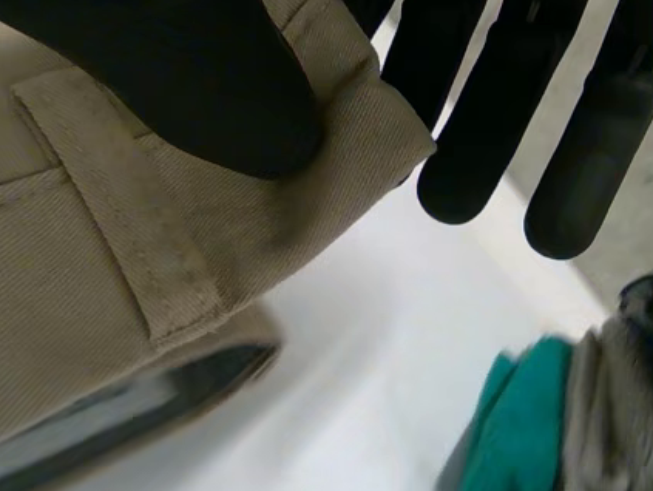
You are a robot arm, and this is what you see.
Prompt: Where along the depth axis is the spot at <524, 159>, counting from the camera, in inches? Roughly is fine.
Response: 23 inches or so.

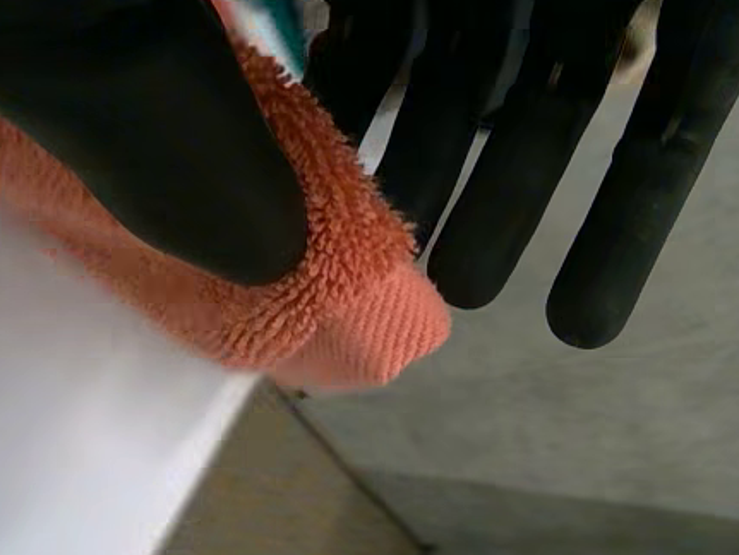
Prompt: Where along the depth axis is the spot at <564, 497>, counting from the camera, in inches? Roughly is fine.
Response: 45 inches or so.

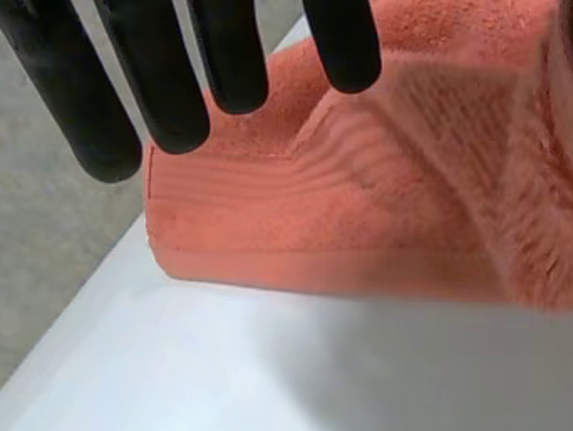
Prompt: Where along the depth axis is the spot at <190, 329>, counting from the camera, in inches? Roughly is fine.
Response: 12 inches or so.

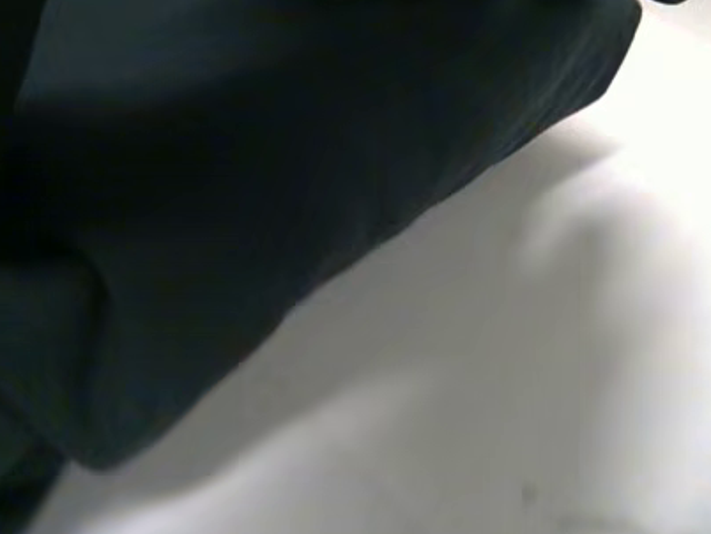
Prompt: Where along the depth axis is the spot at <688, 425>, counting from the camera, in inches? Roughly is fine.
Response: 6 inches or so.

